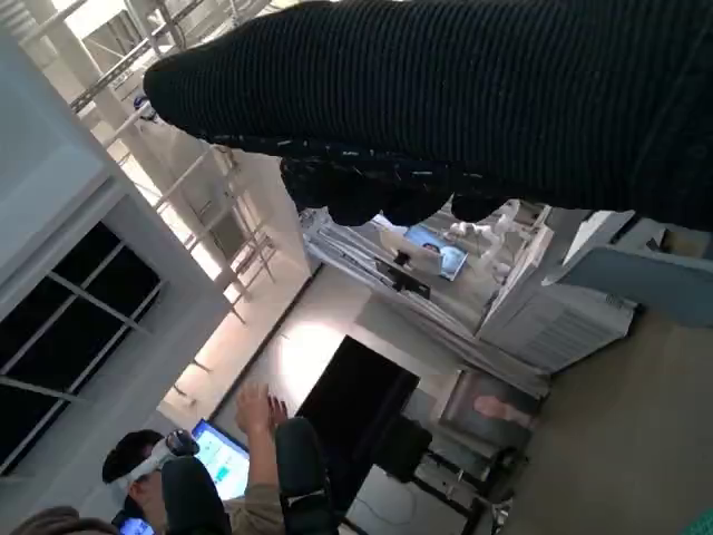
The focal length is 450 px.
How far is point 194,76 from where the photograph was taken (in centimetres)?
8.4

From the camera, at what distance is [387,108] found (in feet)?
0.226

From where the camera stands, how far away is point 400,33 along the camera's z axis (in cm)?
6.7

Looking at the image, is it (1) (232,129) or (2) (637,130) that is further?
(1) (232,129)

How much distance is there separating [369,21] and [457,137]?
2.3cm

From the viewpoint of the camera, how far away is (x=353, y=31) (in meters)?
0.069

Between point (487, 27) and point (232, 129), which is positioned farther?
point (232, 129)

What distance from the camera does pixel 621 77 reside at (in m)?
0.055

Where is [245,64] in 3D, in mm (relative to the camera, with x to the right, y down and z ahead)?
(-19, -35, 78)

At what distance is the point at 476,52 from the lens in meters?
0.062

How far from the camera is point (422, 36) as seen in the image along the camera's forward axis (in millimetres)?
65

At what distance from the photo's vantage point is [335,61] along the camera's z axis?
0.071 metres

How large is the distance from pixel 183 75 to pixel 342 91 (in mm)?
35

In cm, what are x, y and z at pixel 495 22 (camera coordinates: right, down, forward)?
(1.9, -3.4, 6.2)

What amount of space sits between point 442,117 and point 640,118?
25mm

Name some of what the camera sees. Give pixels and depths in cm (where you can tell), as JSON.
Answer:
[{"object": "seated person", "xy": [148, 494]}, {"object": "glove", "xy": [468, 101], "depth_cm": 6.4}]
